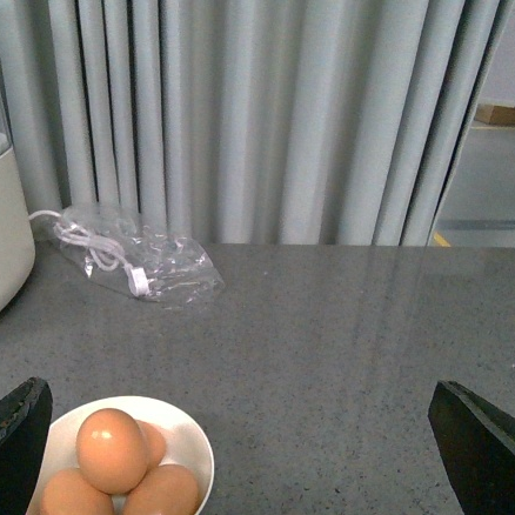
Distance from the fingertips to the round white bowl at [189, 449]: 23.5cm.
